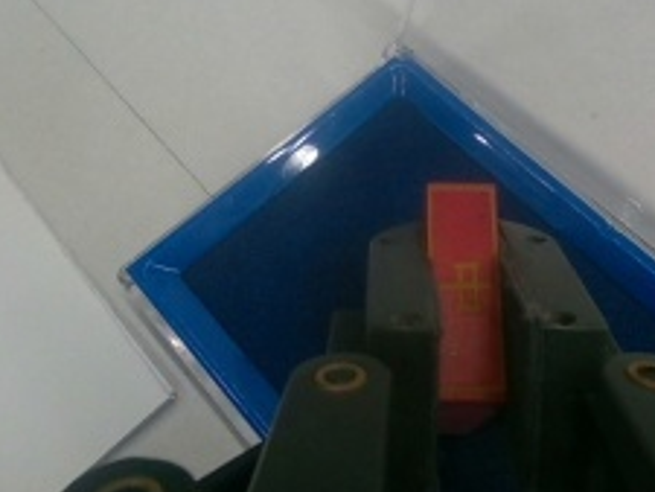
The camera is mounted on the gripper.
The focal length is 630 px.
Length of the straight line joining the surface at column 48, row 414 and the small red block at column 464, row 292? About 10.3 cm.
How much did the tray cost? Can't tell from the photo
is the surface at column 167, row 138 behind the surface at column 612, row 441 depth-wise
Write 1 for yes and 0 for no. 1
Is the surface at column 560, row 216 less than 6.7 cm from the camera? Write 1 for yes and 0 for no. 0
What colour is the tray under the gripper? Blue
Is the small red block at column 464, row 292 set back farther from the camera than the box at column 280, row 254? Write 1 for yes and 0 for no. 0
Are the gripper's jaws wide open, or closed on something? Closed on an object
